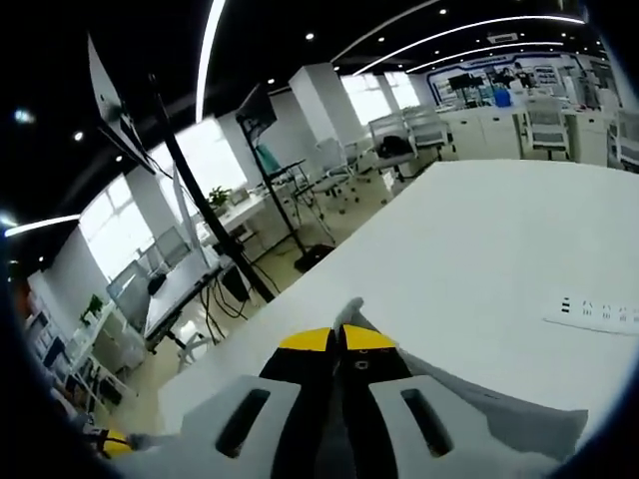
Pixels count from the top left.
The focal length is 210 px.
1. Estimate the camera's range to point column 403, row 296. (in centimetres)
30.0 centimetres.
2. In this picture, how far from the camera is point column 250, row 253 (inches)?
118.0 inches.
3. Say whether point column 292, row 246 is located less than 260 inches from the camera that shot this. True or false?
True.
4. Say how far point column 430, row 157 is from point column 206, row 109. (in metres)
4.320 metres.
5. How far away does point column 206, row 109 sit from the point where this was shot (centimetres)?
324.4 centimetres.
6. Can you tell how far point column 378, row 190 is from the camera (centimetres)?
302.8 centimetres.
